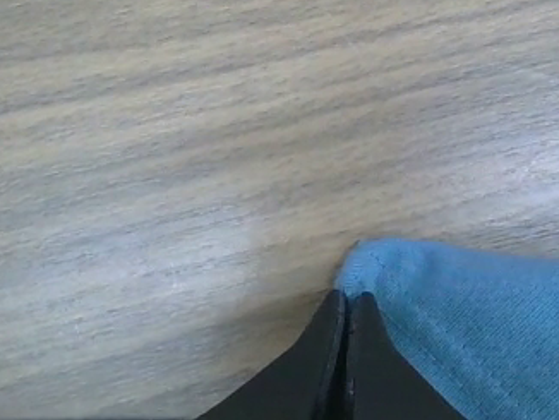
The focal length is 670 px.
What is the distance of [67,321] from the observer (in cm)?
15.7

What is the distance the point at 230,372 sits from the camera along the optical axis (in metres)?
0.15

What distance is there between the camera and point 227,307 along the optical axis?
0.15 m

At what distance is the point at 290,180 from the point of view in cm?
15.4

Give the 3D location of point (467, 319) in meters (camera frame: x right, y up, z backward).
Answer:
(0.040, -0.023, -0.138)

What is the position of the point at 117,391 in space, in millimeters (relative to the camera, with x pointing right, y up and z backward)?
(-36, -41, -156)

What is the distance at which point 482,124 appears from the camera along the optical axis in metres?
0.15

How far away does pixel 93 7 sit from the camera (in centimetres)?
15.6

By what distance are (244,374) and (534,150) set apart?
0.09 metres

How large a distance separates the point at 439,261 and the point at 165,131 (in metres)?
0.07

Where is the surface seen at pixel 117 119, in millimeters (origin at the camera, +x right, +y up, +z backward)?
(-35, 20, -156)

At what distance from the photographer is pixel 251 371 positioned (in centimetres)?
15.5

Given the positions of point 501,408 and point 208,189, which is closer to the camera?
point 501,408

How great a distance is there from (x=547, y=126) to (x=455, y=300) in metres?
0.05

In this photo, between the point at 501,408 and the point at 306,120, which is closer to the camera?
the point at 501,408

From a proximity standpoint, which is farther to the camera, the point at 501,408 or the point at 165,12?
the point at 165,12

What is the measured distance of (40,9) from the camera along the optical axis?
157 millimetres

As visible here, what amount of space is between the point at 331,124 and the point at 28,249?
0.239ft

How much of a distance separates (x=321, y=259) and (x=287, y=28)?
2.09 inches

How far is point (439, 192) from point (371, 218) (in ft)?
0.06

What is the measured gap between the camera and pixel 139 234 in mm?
156
